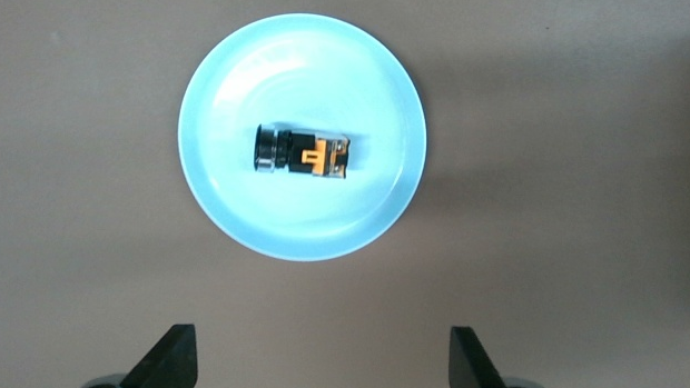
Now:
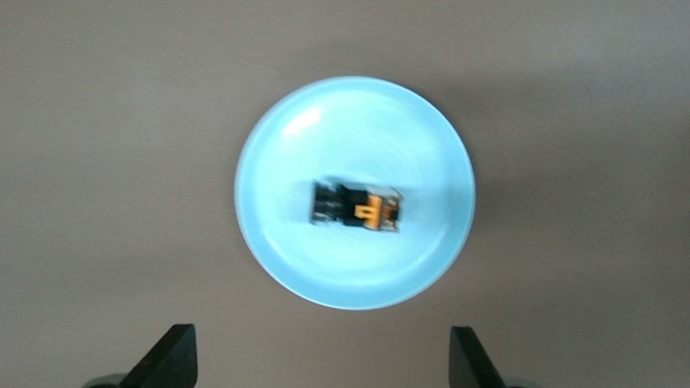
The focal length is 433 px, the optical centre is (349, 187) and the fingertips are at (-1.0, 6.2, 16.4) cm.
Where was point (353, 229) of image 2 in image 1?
[300, 176]
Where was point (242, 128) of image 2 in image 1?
[184, 72]
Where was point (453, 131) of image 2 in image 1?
[404, 71]
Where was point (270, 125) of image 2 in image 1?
[212, 67]
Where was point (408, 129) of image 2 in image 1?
[359, 71]
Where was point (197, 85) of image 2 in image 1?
[134, 24]
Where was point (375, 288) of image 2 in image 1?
[327, 237]
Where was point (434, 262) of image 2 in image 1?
[386, 209]
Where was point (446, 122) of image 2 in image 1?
[396, 62]
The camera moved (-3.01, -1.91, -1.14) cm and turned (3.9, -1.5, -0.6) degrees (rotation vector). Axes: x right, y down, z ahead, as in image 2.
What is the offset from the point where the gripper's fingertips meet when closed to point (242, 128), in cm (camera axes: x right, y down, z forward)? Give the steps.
In image 1: (184, 72)
Lens distortion: small
Corrected for the turn = (184, 72) rotated by (-3.9, 1.5, 0.6) degrees = (200, 102)
Shift in x = 200 − 242 = -42 px
Pixels from centre = 200 − 349 = -149 px
Depth = (focal length × move right − pixels from centre × move ahead) ÷ shift = (433 × (-3.01) − (-149) × (-1.14)) ÷ (-42) = (-1303.33 − 169.86) ÷ (-42) = -1473.19 ÷ (-42) = 35.1 cm
Right of the camera = (x − centre x) × depth ÷ focal length = (242 − 349) × 35.1 ÷ 433 = -8.7 cm
Down from the camera = (y − centre y) × depth ÷ focal length = (128 − 187) × 35.1 ÷ 433 = -4.8 cm
From the fingertips = (right, down, depth) − fingertips = (-8.7, -4.8, 35.1) − (-1.0, 6.2, 16.4) = (-7.7, -11.0, 18.7) cm
Between the fingers? no
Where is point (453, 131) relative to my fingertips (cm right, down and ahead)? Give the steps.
In image 1: (404, 71)
Lens distortion: small
Corrected for the turn = (404, 71) rotated by (-3.9, 1.5, 0.6) degrees = (416, 102)
Shift in x = 416 − 453 = -37 px
Pixels from centre = 416 − 349 = 67 px
Depth = (focal length × move right − pixels from centre × move ahead) ÷ shift = (433 × (-3.01) − 67 × (-1.14)) ÷ (-37) = (-1303.33 − (-76.38)) ÷ (-37) = -1226.95 ÷ (-37) = 33.2 cm
Right of the camera = (x − centre x) × depth ÷ focal length = (453 − 349) × 33.2 ÷ 433 = 8.0 cm
Down from the camera = (y − centre y) × depth ÷ focal length = (131 − 187) × 33.2 ÷ 433 = -4.3 cm
From the fingertips = (right, down, depth) − fingertips = (8.0, -4.3, 33.2) − (-1.0, 6.2, 16.4) = (9.0, -10.5, 16.8) cm
Between the fingers? no
